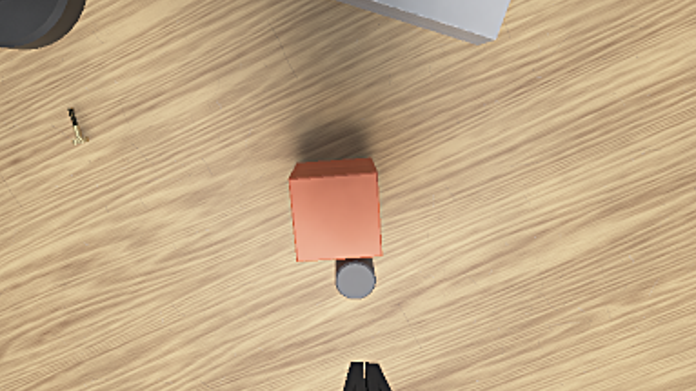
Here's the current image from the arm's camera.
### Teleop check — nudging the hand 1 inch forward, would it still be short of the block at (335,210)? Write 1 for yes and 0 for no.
1

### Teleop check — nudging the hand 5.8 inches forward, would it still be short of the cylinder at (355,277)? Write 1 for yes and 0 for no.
0

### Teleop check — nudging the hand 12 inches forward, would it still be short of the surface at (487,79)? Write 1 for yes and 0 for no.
0

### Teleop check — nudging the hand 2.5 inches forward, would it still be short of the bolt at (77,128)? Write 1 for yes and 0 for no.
1

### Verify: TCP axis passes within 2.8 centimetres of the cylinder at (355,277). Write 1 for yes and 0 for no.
1

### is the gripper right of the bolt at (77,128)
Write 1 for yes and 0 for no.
1

